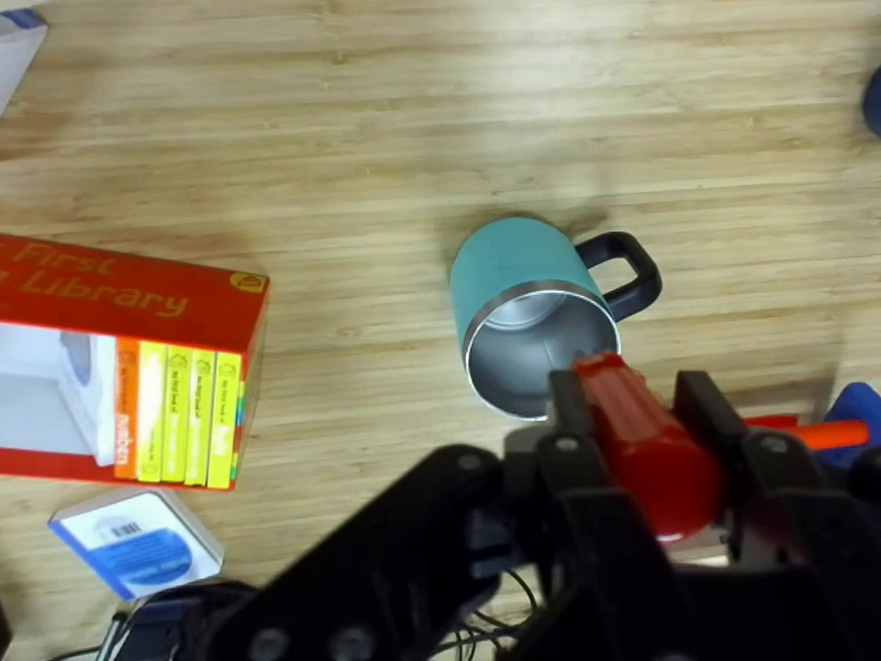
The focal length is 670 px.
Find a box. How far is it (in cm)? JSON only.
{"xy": [46, 310], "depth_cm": 34.9}
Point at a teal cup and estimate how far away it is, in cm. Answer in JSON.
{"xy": [535, 315], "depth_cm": 47.5}
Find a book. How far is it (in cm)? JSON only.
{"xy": [201, 356], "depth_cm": 36.5}
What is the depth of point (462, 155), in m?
0.426
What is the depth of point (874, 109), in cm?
43.3
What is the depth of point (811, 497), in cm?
10.3
